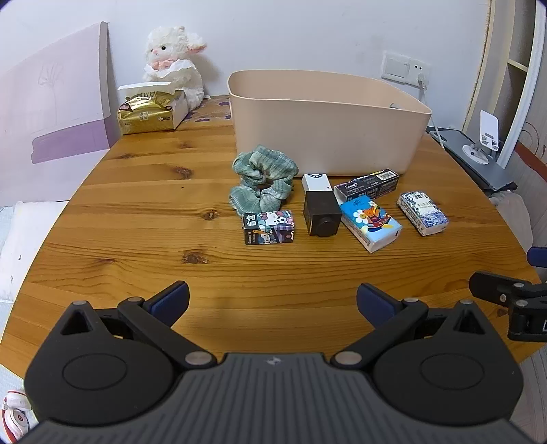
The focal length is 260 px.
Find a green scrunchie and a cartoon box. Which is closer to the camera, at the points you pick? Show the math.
Green scrunchie: pixel (263, 184), depth ≈ 30.3 cm
Cartoon box: pixel (268, 226), depth ≈ 25.6 cm
Comparison: 25.6 < 30.3
Closer: cartoon box
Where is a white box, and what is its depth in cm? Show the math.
Location: (316, 180)
Opposite edges: (302, 182), (329, 182)
Span in pixels = 329 - 302 = 27 px
Actual span ≈ 3.6 cm
Distance = focal length · actual span / span in pixels = 260 · 3.6 / 27 = 34.7 cm
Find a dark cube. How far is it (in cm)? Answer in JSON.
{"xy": [321, 213], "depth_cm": 26.2}
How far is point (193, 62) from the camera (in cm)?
57.6
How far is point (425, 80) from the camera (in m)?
0.61
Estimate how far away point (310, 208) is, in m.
0.27
